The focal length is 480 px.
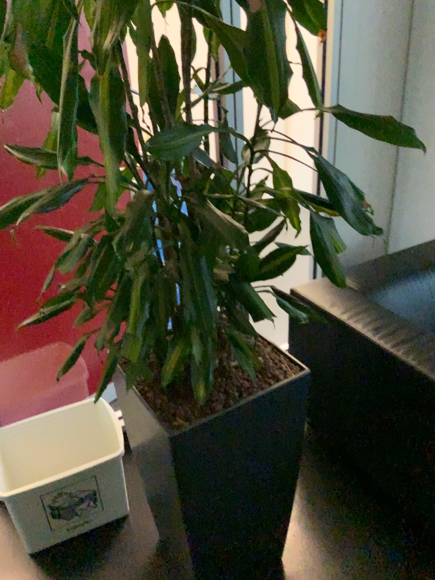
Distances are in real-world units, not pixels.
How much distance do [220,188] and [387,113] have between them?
4.66 ft

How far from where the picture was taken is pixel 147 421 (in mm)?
1176

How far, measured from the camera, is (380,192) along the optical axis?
88.5 inches

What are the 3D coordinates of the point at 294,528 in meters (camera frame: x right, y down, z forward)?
(0.26, 0.81, 1.61)

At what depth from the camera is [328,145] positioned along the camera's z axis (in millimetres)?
1960

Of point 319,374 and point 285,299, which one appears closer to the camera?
point 285,299

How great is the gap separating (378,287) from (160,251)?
106 centimetres

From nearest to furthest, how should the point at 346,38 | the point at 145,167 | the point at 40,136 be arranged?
the point at 145,167 < the point at 40,136 < the point at 346,38

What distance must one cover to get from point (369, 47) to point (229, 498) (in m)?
1.73

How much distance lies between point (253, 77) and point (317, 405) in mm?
1477

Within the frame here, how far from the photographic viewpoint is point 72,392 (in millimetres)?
2035

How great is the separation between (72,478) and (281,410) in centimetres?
78

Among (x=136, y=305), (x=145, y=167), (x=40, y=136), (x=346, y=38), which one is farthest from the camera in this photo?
(x=346, y=38)

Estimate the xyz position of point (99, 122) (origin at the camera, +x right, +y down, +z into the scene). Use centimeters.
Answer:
(-17, -24, 72)

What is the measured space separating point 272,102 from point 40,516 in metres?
1.50

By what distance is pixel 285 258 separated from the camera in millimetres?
1049

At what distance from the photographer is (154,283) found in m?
0.92

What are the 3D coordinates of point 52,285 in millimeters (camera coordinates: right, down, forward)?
(-496, 5, 1460)

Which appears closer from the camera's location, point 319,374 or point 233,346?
point 233,346

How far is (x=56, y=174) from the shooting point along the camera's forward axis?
155cm

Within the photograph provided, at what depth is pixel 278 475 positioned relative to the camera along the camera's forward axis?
1350mm

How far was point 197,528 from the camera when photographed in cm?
120
